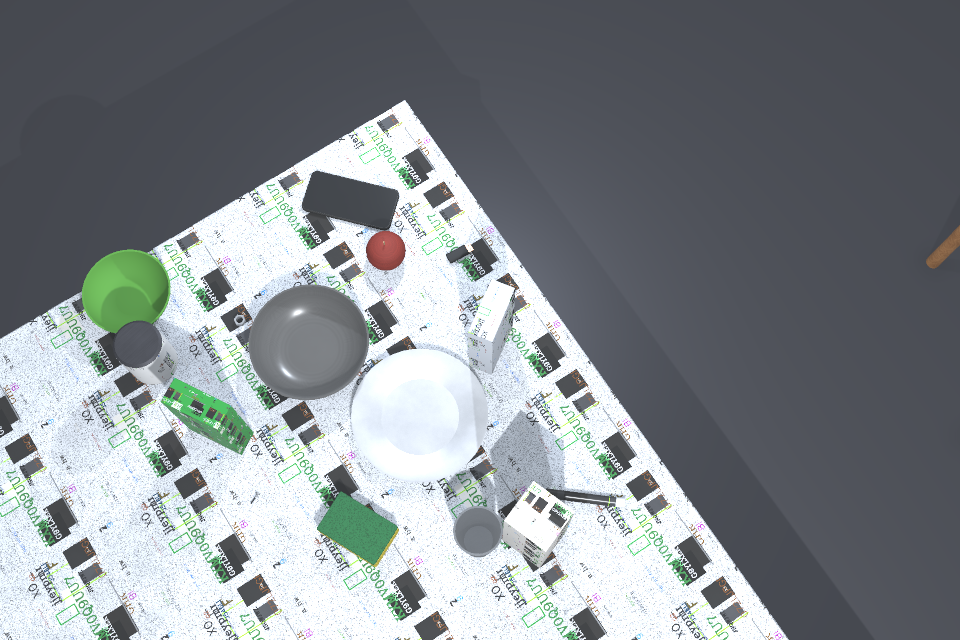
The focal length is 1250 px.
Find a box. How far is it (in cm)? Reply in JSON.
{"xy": [207, 416], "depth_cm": 175.6}
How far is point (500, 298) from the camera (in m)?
1.805
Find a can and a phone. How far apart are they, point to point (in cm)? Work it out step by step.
Can: pixel (145, 352), depth ≈ 186.2 cm
Phone: pixel (350, 200), depth ≈ 204.3 cm
Offset in the image plane ≈ 37.6 cm
Depth offset = 204.3 - 186.2 = 18.1 cm
Straight-line distance = sqrt(offset in the image plane^2 + depth offset^2) = sqrt(37.6^2 + 18.1^2) = 41.7 cm
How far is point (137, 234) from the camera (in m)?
2.687
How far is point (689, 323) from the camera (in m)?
2.622
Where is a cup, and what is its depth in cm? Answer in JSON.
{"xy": [478, 531], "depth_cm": 188.7}
